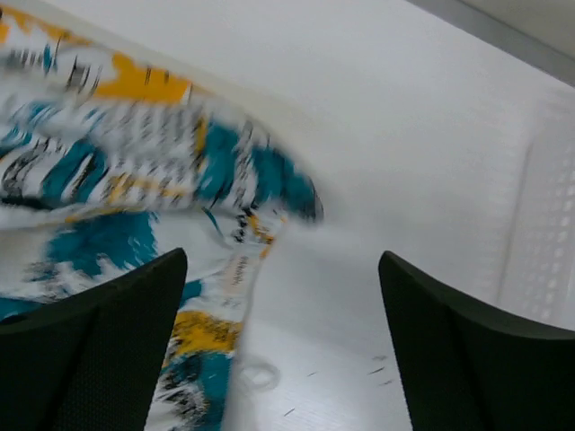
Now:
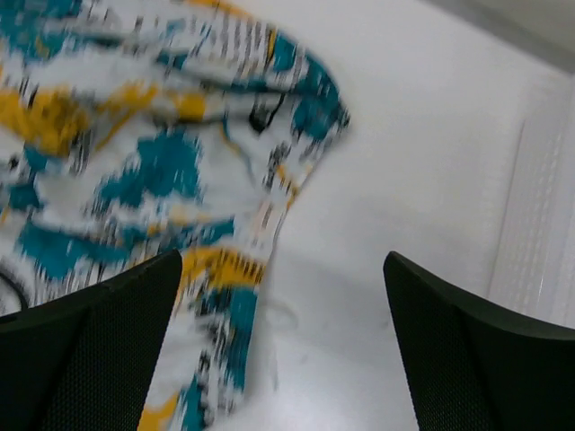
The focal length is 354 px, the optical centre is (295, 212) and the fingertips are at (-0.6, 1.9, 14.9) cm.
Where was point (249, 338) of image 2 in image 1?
[223, 407]
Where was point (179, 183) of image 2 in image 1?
[136, 246]
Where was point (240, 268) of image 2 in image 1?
[211, 332]
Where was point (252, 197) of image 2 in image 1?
[219, 258]
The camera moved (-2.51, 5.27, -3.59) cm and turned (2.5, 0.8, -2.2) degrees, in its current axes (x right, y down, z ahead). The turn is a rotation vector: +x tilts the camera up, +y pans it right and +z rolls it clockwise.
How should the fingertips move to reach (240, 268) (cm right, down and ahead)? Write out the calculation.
Match in image 1: (211, 332)
Lens distortion: small
Without the rotation = (211, 332) rotated by (-2.5, -0.8, 2.2) degrees = (199, 346)
Disparity in y = 346 − 268 = 78 px
Pixels from centre = 346 − 212 = 134 px
Depth = (focal length × move down − pixels from centre × move ahead) ÷ disparity = (354 × 5.27 − 134 × (-3.59)) ÷ 78 = (1865.58 − (-481.06)) ÷ 78 = 2346.64 ÷ 78 = 30.1 cm
Right of the camera = (x − centre x) × depth ÷ focal length = (240 − 295) × 30.1 ÷ 354 = -4.7 cm
Down from the camera = (y − centre y) × depth ÷ focal length = (268 − 212) × 30.1 ÷ 354 = 4.8 cm
From the fingertips = (right, down, depth) − fingertips = (-4.7, 4.8, 30.1) − (-0.6, 1.9, 14.9) = (-4.1, 2.9, 15.2) cm
Is that point where the fingertips would close? no
